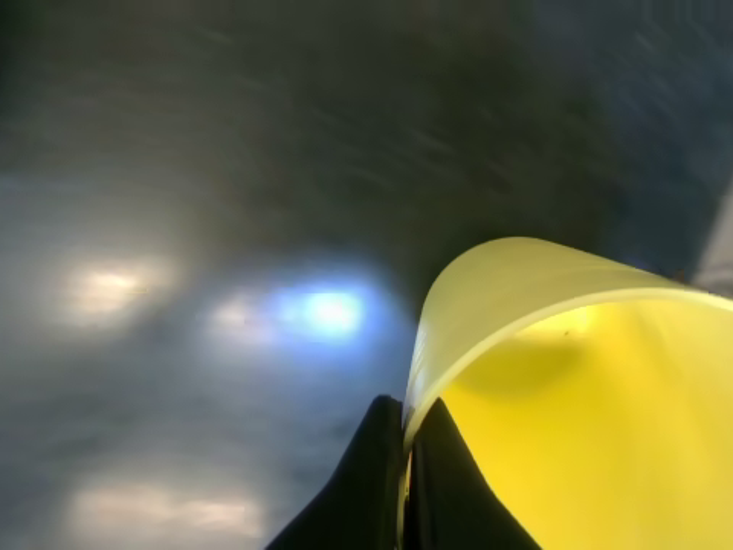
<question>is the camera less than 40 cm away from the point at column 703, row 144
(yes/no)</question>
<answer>yes</answer>
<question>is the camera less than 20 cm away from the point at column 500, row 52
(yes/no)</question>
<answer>yes</answer>
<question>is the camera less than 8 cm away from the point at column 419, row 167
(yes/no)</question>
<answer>no</answer>
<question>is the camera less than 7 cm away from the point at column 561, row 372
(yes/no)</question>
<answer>no</answer>
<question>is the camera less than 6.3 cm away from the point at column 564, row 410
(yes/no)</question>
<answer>no</answer>
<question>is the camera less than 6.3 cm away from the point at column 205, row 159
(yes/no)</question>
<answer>no</answer>
